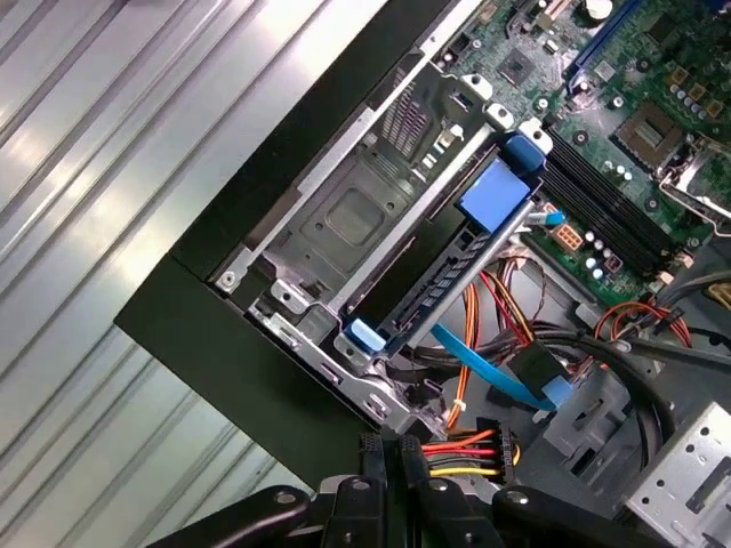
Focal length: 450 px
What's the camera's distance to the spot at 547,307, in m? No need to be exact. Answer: about 0.35 m
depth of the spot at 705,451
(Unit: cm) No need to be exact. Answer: about 20 cm
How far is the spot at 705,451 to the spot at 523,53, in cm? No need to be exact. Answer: about 29 cm
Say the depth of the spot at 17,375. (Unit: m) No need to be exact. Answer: about 0.34 m
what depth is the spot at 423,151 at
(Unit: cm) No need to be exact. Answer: about 29 cm
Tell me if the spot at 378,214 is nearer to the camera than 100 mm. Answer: no
